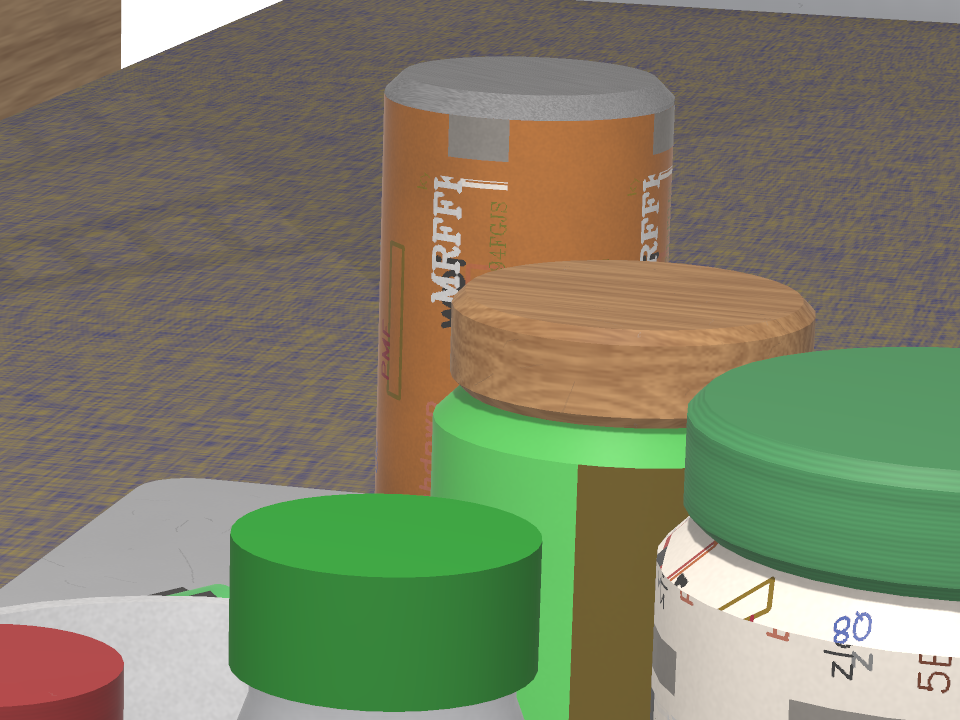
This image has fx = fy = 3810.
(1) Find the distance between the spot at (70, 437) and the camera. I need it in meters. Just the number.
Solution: 1.026
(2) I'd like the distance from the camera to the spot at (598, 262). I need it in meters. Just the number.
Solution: 0.613
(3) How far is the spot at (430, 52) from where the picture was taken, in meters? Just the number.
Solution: 1.744
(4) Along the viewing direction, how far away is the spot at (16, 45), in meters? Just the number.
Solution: 1.865
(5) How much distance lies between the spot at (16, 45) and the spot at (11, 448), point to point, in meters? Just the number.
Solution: 0.877
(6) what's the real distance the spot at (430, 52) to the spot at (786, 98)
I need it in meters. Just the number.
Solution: 0.188
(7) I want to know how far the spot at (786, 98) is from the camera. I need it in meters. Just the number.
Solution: 1.641
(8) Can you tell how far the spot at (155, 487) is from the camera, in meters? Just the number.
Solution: 0.976
